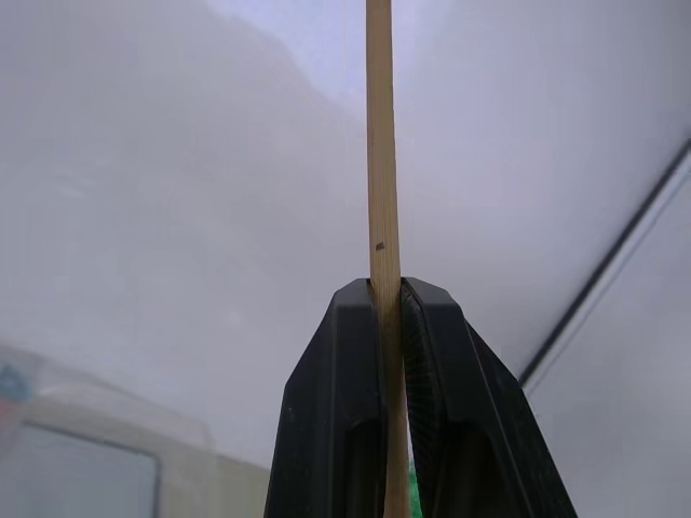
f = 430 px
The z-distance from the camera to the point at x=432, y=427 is 2.5in.
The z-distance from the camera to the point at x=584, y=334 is 28.4in.
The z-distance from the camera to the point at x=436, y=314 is 3.0in.
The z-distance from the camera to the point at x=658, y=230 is 26.3in.
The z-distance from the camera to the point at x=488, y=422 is 2.4in.
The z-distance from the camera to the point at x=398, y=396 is 3.5in.
